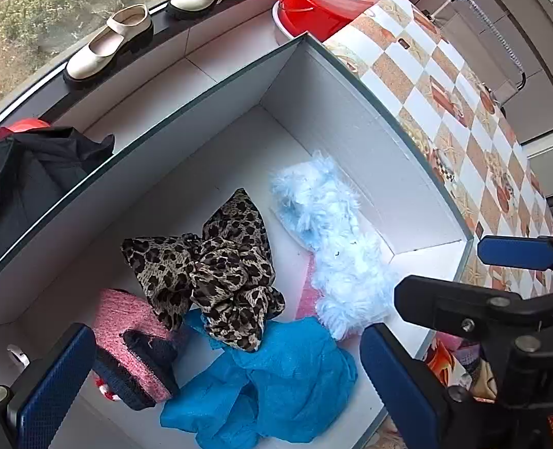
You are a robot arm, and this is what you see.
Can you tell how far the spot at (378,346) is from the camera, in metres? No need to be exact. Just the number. 0.09
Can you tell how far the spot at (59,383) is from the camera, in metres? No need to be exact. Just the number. 0.07
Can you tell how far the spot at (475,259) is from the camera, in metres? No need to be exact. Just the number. 0.38
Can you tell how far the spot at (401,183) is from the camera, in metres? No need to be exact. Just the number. 0.24
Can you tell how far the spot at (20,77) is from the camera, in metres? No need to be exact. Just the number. 0.93
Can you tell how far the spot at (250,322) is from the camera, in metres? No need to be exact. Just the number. 0.17
